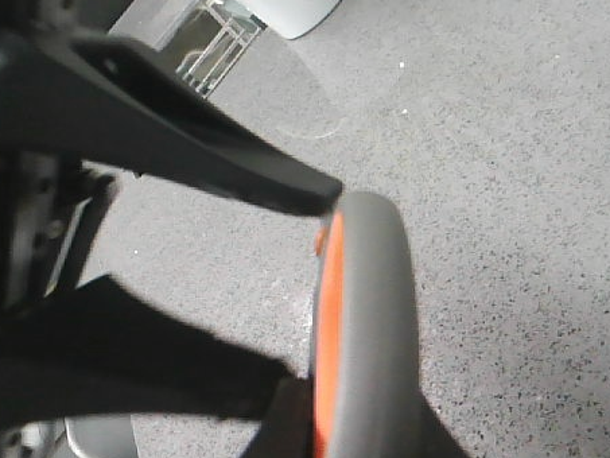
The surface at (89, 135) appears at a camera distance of 154mm.
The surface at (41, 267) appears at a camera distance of 179mm.
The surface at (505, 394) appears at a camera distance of 366mm.
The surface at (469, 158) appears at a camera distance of 511mm.
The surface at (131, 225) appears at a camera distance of 985mm.
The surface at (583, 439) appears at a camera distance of 319mm.
